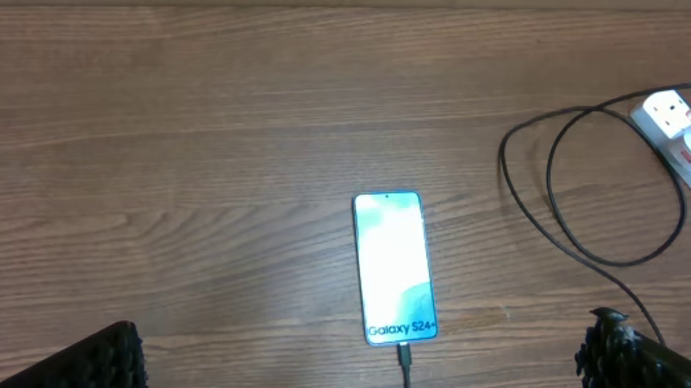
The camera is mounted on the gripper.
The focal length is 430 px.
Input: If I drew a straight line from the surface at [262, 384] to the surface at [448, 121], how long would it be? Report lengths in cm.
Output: About 35.6 centimeters.
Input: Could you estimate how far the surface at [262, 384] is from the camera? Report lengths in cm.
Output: Close to 41.4 centimeters.
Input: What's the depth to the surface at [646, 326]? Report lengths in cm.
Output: I'd estimate 48.4 centimeters.
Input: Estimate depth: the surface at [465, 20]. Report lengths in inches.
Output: The camera is 22.3 inches from the surface at [465, 20].
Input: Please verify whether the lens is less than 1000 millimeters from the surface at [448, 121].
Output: Yes.
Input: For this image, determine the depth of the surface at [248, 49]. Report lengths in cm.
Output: About 51.1 centimeters from the camera.
